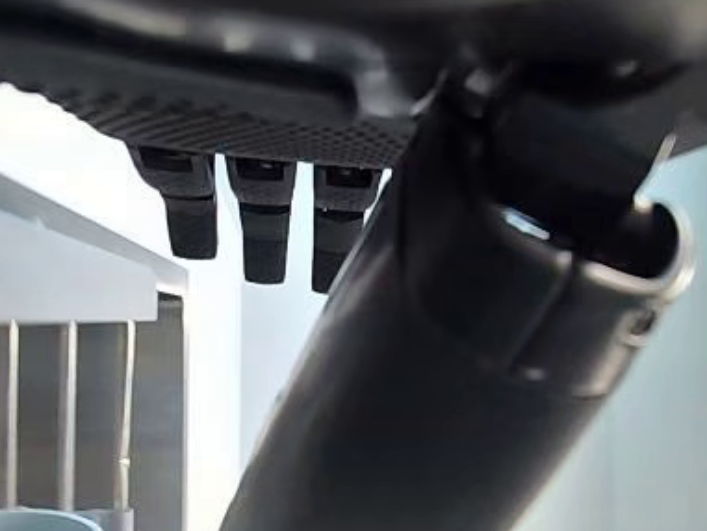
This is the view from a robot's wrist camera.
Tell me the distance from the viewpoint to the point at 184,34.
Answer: 5.2 cm, roughly.
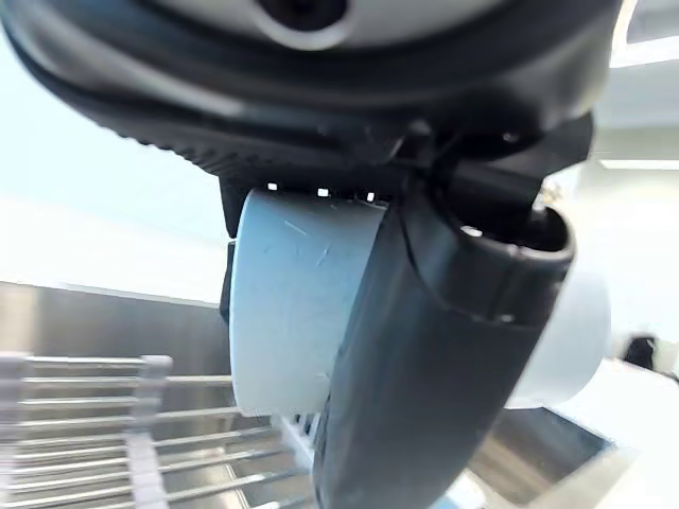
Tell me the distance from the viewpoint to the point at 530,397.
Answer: 10.0 cm, roughly.
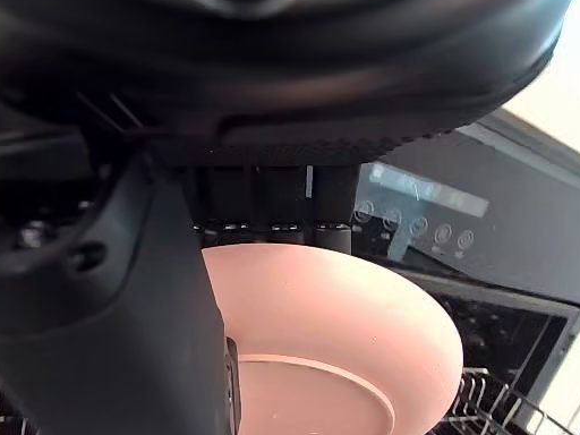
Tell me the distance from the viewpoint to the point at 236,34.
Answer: 4.5 cm, roughly.
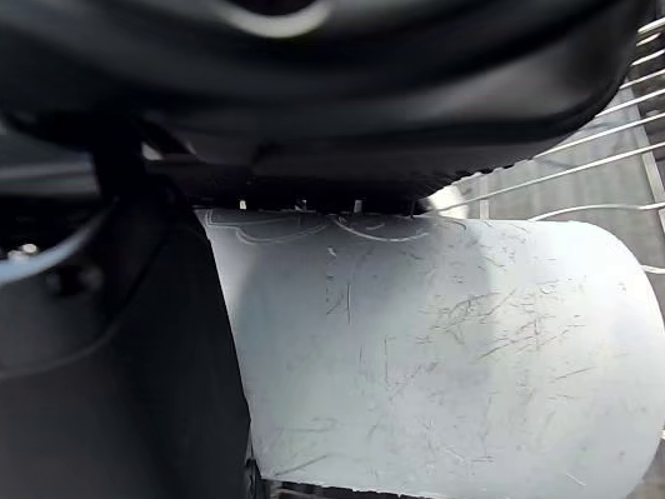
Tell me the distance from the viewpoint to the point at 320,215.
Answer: 9.1 cm, roughly.
